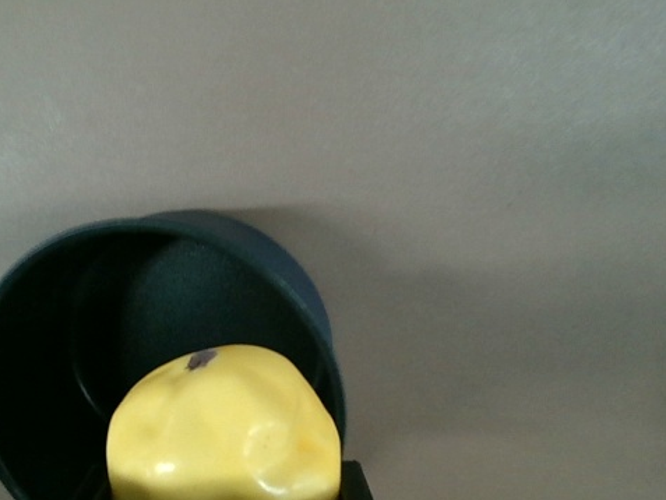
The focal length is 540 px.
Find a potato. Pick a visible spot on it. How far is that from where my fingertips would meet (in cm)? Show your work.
Where the fingertips would meet: at (226, 483), depth ≈ 16.4 cm
Potato: at (226, 489), depth ≈ 12.9 cm
Forward = object depth − fingertip depth = 12.9 − 16.4 = -3.5 cm
Right of the fingertips ≈ 0.2 cm
Down from the fingertips ≈ -1.1 cm
Distance = √(forward² + right² + down²) = √((-3.5)² + 0.2² + (-1.1)²) = 3.7 cm
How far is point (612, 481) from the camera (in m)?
0.30
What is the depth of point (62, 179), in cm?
30.2
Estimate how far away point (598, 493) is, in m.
0.31
